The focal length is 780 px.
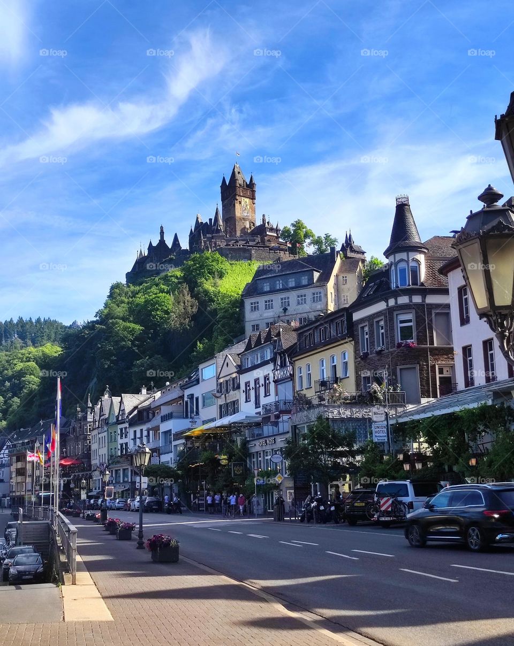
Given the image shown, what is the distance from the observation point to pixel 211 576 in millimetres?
15430

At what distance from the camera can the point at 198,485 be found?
64.8 m

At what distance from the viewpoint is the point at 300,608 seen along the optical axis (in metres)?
11.5

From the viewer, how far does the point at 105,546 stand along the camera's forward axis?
2552 centimetres

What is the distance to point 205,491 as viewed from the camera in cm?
6188

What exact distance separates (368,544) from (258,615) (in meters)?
11.8

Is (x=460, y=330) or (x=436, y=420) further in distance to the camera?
(x=460, y=330)

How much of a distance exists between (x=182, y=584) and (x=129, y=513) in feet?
163

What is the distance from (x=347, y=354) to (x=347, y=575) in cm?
3354

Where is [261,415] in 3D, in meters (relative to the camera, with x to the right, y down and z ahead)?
(0.33, 6.62, 55.69)

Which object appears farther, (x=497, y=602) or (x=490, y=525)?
(x=490, y=525)

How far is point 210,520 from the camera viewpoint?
4431 centimetres

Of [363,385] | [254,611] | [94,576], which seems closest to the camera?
[254,611]

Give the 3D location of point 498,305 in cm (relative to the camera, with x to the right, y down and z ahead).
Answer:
(203, -15, 652)

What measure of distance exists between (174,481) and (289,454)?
3094cm

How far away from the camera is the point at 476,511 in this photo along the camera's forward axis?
59.3 ft

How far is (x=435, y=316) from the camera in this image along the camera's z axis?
43031 mm

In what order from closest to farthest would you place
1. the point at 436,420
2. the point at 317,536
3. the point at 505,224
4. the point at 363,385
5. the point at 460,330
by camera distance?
the point at 505,224 < the point at 317,536 < the point at 436,420 < the point at 460,330 < the point at 363,385

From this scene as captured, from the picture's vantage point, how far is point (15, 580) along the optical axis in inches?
1282

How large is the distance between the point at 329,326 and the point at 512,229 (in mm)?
44235

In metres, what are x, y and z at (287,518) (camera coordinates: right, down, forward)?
(1.68, 10.85, 43.09)

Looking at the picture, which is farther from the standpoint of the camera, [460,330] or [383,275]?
[383,275]

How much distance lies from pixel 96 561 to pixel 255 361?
42.8 metres
